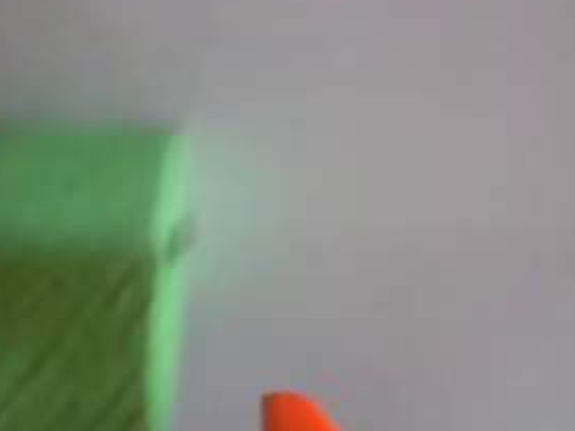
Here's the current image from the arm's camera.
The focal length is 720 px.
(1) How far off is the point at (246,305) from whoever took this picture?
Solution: roughly 0.26 m
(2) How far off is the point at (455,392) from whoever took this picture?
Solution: roughly 0.29 m
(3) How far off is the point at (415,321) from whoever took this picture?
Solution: roughly 0.27 m
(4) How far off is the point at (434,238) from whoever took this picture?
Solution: roughly 0.25 m
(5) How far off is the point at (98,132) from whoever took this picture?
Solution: roughly 0.21 m
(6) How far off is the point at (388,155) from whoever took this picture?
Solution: roughly 0.23 m
